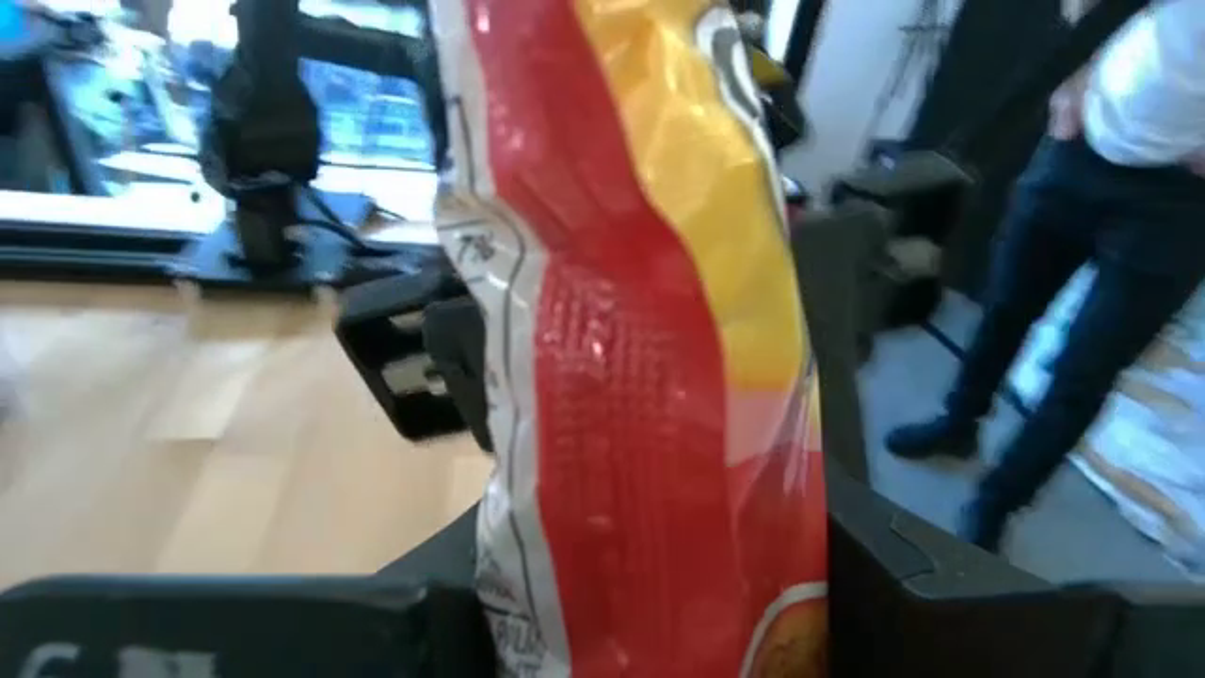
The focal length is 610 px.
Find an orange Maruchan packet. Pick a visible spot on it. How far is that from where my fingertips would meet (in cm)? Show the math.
Where the fingertips would meet: at (664, 452), depth ≈ 11.0 cm
Orange Maruchan packet: at (612, 223), depth ≈ 6.2 cm
Forward = object depth − fingertip depth = 6.2 − 11.0 = -4.8 cm
Right of the fingertips ≈ -1.0 cm
Down from the fingertips ≈ -3.1 cm
Total distance = √(forward² + right² + down²) = √((-4.8)² + (-1.0)² + (-3.1)²) = 5.8 cm
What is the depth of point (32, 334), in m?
0.443
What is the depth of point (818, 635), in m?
0.070
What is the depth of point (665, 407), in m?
0.062
